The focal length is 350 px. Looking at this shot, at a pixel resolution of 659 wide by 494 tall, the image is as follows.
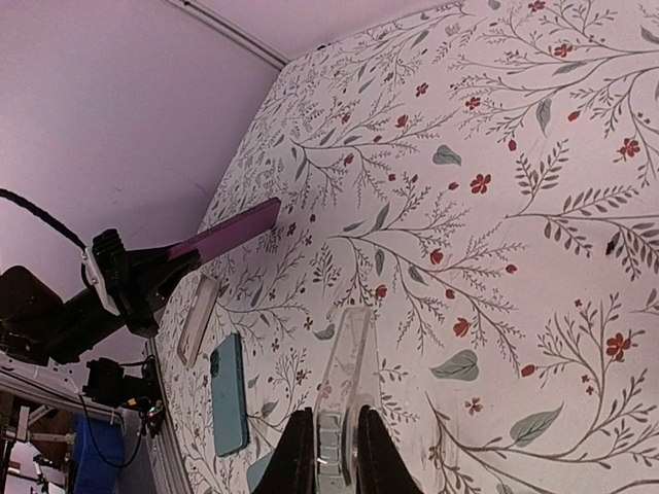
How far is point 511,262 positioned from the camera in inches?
7.54

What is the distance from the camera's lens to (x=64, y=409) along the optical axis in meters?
0.667

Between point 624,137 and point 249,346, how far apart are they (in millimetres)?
399

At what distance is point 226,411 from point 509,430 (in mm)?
317

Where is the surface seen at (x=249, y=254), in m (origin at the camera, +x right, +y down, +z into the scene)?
(-0.111, 0.013, 0.472)

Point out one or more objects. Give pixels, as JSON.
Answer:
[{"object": "clear phone case", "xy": [346, 376]}]

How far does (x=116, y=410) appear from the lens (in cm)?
76.6

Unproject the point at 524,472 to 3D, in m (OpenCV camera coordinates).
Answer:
(0.100, 0.117, 0.136)

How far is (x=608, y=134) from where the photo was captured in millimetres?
161

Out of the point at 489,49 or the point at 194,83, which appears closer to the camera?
the point at 489,49

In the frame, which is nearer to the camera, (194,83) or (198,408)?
(198,408)

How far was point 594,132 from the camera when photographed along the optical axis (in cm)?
16.9

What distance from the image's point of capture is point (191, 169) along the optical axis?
753 mm

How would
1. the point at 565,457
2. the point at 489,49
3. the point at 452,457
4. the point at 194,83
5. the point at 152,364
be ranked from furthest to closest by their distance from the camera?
the point at 194,83
the point at 152,364
the point at 489,49
the point at 452,457
the point at 565,457

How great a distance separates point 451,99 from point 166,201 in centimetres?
67.0

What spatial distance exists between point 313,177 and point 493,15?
0.898 feet

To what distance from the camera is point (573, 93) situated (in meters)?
0.187

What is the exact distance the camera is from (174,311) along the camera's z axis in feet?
2.197
